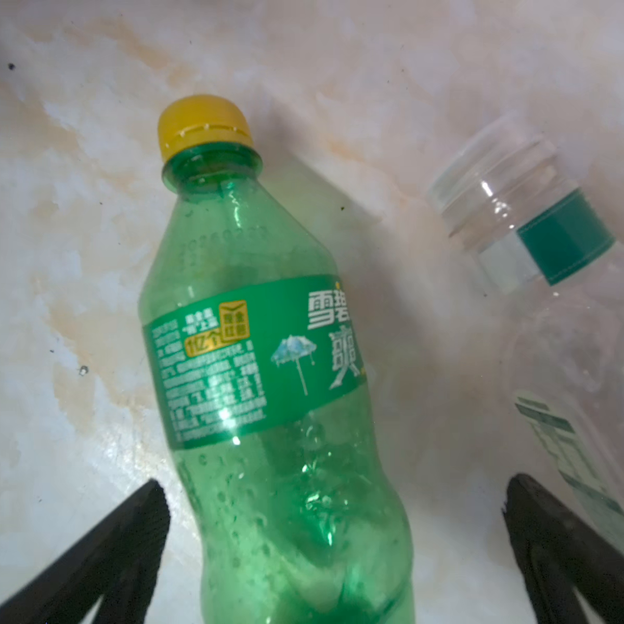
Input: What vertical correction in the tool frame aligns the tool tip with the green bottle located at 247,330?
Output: Up 4.2 cm.
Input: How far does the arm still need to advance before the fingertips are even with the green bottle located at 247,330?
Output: 1.2 cm.
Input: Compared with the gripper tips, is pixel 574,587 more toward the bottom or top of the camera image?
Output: Bottom.
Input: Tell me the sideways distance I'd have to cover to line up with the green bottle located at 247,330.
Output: Left 2.0 cm.
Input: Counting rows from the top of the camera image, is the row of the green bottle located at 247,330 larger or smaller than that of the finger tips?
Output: Smaller.
